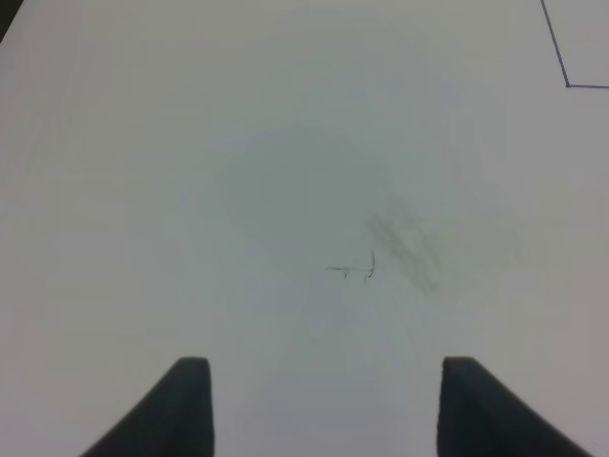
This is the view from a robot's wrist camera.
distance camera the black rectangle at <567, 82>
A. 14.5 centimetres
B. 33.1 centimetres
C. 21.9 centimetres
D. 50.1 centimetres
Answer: D
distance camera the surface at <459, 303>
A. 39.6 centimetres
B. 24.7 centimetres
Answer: A
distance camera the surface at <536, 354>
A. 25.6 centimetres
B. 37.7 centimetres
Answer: B
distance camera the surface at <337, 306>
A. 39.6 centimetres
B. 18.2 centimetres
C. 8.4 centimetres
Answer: A
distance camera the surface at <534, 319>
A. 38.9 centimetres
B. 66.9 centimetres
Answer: A
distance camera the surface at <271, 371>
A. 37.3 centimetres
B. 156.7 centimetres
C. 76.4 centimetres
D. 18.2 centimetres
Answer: A
